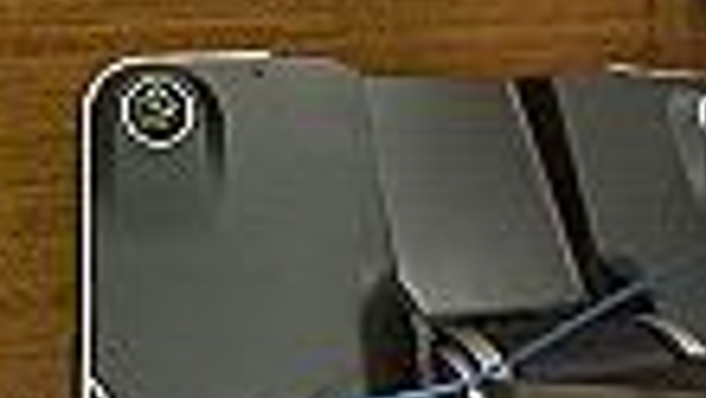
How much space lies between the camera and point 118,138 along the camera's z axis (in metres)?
0.433

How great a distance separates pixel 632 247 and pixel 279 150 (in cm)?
33.4

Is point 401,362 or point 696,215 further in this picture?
point 696,215

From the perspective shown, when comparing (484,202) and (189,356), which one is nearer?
(189,356)

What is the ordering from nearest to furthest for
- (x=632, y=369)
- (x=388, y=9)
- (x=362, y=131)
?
(x=632, y=369) < (x=362, y=131) < (x=388, y=9)

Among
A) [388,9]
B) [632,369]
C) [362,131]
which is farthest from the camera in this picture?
[388,9]

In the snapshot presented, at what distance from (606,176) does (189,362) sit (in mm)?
412

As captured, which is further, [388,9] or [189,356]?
[388,9]

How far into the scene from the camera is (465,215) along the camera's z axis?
1.759ft

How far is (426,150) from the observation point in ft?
1.805

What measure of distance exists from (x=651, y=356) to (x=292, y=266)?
0.833ft

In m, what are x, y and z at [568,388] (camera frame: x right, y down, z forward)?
(0.121, 0.107, 0.330)

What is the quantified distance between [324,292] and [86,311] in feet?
0.559

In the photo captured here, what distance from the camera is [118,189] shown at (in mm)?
424

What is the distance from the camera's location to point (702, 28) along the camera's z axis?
3.311 feet

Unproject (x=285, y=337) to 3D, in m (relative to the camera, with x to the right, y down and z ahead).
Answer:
(-0.050, 0.102, 0.421)

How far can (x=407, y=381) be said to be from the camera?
0.426 m

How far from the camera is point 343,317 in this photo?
435 mm

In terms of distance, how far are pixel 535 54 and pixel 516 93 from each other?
312 millimetres

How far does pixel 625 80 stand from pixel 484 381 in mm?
379

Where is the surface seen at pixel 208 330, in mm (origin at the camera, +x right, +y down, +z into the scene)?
(-104, 95, 411)

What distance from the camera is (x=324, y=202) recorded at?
466mm

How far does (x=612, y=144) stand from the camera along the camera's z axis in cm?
57.7
